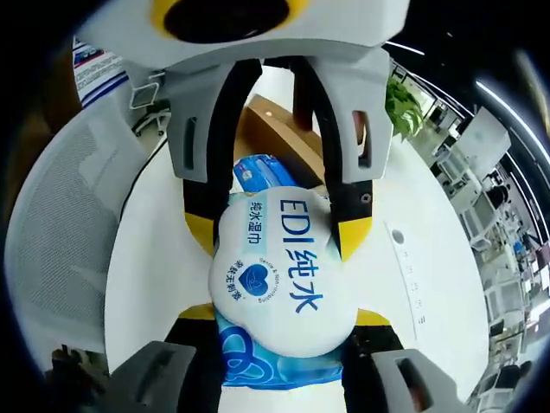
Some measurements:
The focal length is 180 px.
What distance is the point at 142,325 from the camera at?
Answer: 16.6 cm
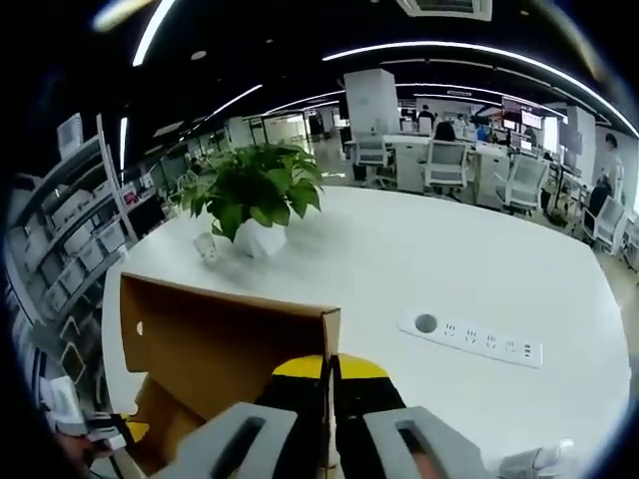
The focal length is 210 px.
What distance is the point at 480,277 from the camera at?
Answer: 38.2 cm
